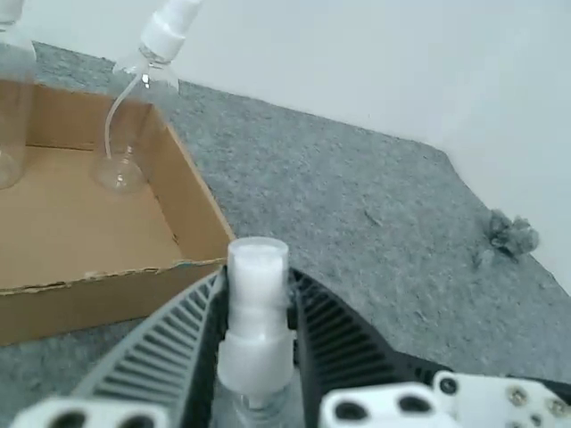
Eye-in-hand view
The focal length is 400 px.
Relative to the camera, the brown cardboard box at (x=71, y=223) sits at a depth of 31.8 centimetres.
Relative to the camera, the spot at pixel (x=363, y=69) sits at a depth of 64.0 centimetres.
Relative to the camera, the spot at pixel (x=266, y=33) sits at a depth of 54.4 centimetres.
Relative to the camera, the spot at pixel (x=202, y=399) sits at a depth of 9.1 centimetres.
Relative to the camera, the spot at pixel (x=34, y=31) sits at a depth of 45.5 centimetres.
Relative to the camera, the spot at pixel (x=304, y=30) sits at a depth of 55.8 centimetres.
